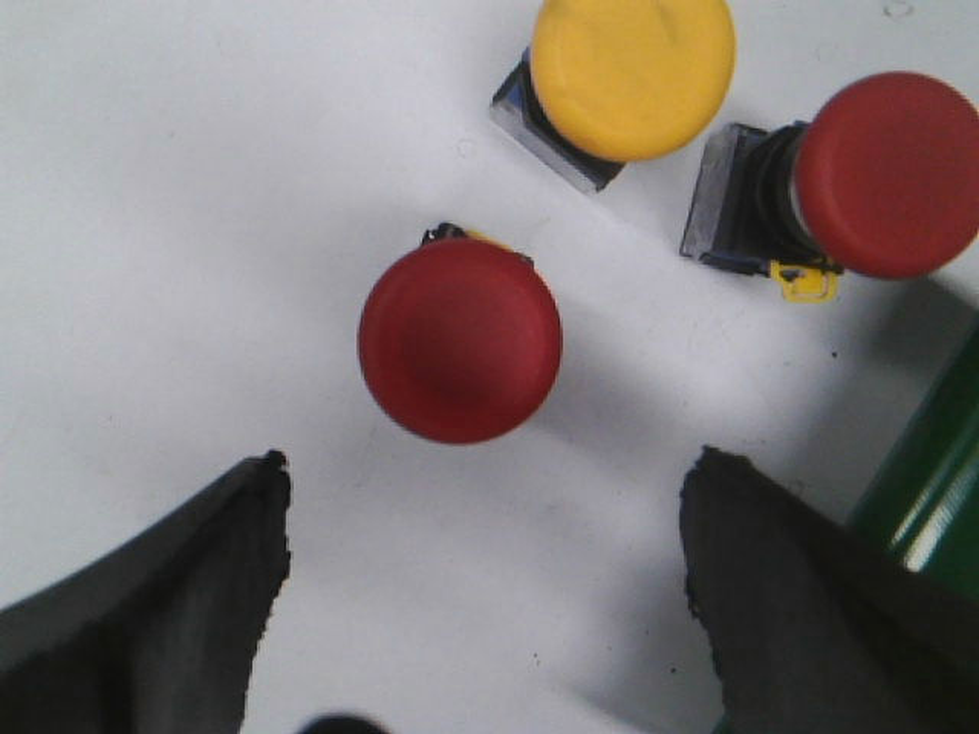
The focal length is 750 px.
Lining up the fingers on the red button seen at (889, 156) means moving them 76 mm right and 53 mm up.
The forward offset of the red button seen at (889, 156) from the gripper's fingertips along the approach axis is 47 mm.
